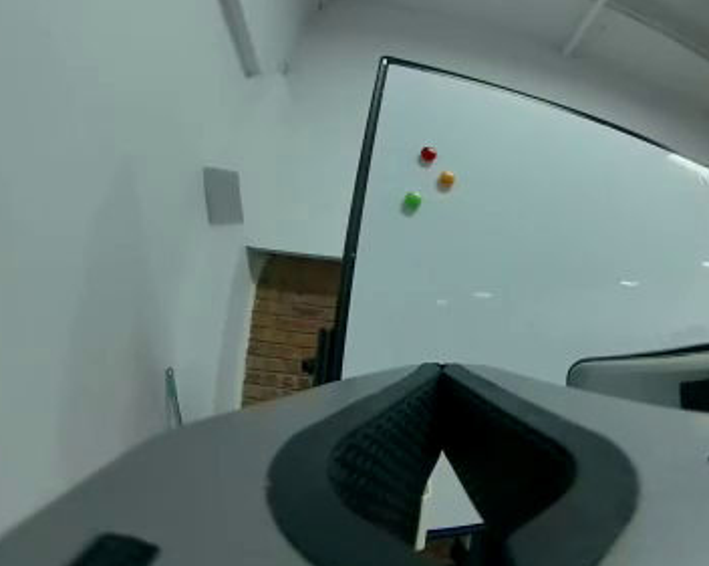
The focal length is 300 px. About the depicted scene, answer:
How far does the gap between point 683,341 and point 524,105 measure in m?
0.69

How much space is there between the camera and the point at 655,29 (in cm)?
90.4

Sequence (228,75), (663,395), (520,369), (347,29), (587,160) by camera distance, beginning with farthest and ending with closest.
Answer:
(347,29), (228,75), (587,160), (520,369), (663,395)

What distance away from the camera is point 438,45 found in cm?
136.2

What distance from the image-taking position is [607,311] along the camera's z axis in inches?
18.24

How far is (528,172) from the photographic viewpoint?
50.8cm

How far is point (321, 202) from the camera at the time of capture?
1241 mm

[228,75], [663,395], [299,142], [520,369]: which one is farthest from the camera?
[299,142]

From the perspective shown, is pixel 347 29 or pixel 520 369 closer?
pixel 520 369

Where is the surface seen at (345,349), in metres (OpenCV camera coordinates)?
(-0.014, 0.097, 0.457)

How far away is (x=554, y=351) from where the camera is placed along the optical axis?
45.3 centimetres

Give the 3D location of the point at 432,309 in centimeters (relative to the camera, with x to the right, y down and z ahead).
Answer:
(11.8, 4.3, 46.7)

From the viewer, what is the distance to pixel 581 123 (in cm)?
53.6

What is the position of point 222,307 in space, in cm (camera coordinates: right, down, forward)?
(-47.7, 9.5, 112.9)

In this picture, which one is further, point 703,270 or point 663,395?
point 703,270

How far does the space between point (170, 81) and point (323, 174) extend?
0.67 m

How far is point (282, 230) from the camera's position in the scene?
48.41 inches

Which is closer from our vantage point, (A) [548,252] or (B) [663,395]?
(B) [663,395]

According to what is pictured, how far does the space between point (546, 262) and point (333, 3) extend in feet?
6.66

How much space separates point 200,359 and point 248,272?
14.67 inches

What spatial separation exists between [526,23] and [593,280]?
76.29 inches

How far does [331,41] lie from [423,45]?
21.01 inches

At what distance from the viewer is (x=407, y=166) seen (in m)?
0.50
